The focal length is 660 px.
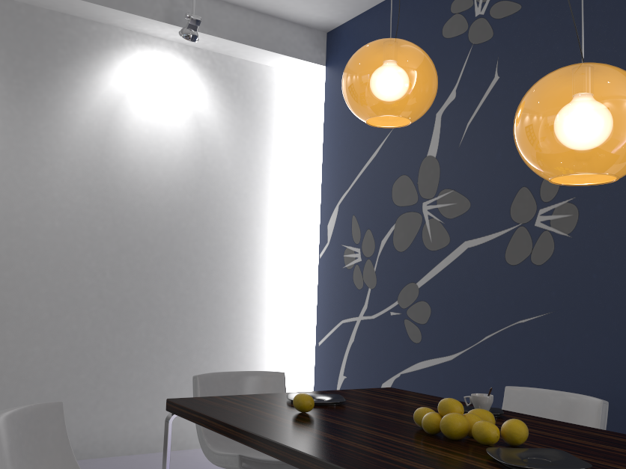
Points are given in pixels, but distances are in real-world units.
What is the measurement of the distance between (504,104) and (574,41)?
542mm

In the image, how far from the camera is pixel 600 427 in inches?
112

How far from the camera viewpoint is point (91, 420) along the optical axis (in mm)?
4768

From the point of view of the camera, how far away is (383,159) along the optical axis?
4937 millimetres

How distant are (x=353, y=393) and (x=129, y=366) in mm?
2564

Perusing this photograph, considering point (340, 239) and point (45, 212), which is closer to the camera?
point (45, 212)

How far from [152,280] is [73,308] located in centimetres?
61

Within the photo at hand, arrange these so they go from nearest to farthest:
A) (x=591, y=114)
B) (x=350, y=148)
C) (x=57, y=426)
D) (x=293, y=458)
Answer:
(x=591, y=114) → (x=293, y=458) → (x=57, y=426) → (x=350, y=148)

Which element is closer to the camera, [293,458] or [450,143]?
[293,458]

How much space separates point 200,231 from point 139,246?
51 cm

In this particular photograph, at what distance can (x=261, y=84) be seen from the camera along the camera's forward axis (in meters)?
5.71

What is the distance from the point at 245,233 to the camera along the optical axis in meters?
5.54

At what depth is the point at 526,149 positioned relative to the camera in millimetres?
1749

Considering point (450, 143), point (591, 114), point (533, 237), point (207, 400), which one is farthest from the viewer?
point (450, 143)

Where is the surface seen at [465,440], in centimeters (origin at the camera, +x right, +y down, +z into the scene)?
(46, 62, 198)

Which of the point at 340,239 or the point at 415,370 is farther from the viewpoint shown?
the point at 340,239

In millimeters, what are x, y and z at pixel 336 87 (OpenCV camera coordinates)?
(198, -1234, 5556)

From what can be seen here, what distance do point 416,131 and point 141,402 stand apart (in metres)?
2.84

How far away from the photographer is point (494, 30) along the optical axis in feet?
13.5

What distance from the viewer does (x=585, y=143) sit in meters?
1.62

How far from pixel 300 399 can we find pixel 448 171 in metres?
2.43

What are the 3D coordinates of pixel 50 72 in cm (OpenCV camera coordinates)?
(-188, -116, 477)

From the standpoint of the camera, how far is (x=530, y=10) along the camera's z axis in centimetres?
389
